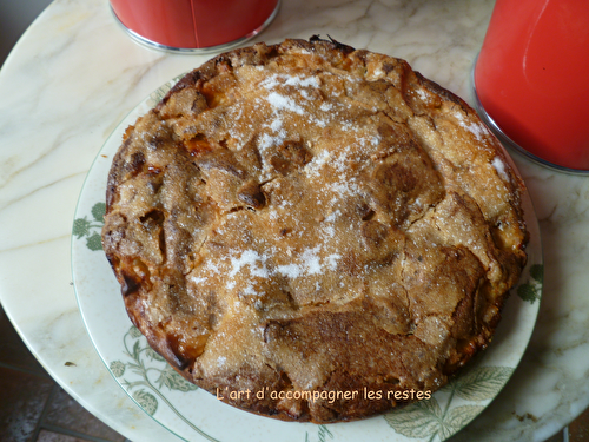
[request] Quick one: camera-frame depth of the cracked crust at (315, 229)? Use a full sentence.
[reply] The camera is separated from the cracked crust at (315, 229) by 45.9 centimetres.
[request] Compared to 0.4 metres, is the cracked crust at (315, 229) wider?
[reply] no
